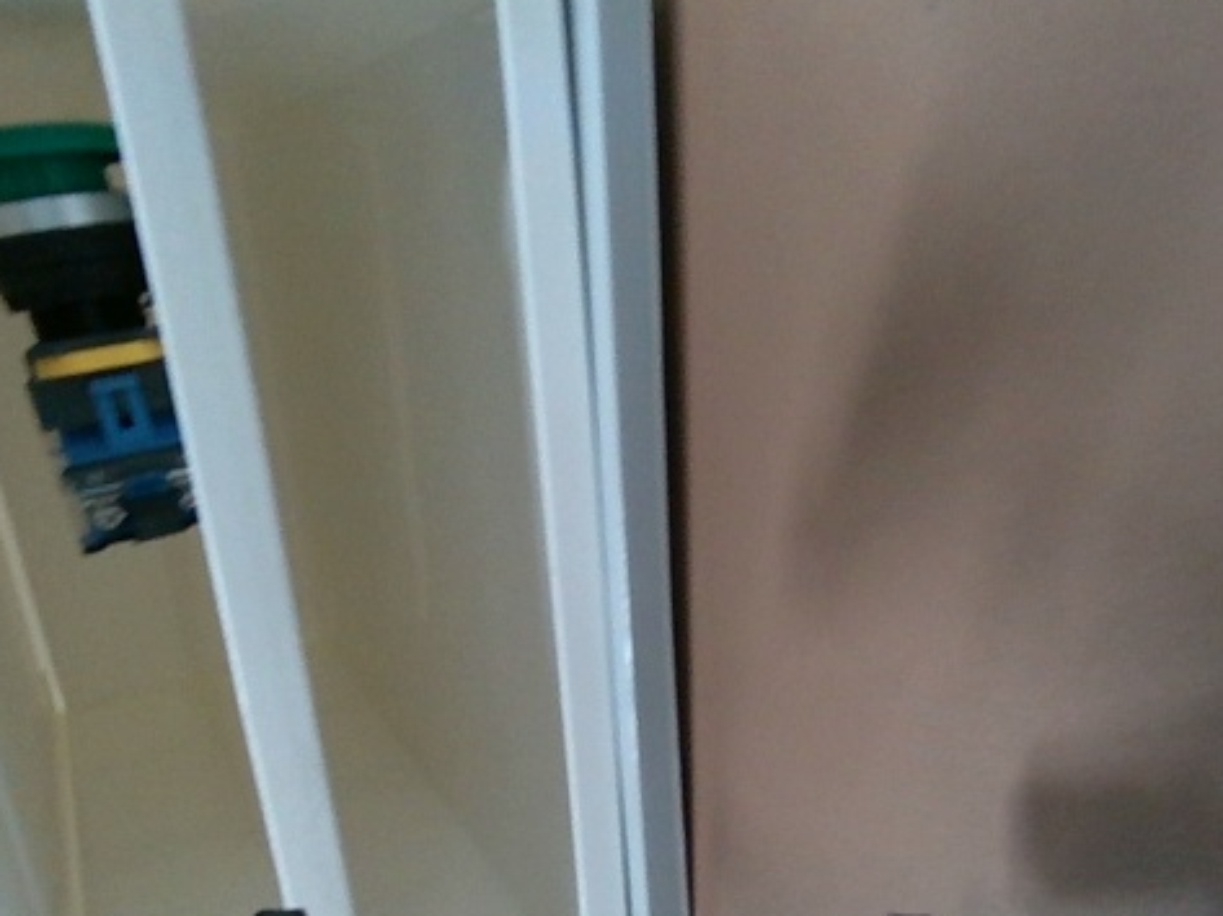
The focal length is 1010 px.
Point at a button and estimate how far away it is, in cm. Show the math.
Location: (71, 322)
Opposite edges: (10, 125), (101, 547)
Apparent span = √((101 − 10)² + (547 − 125)²) = 432 px
True span ≈ 7.6 cm
Depth = focal length × true span / apparent span = 1010 × 7.6 / 432 = 17.8 cm
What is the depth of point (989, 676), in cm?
15.2
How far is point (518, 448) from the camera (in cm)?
23.6
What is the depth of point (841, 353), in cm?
16.6
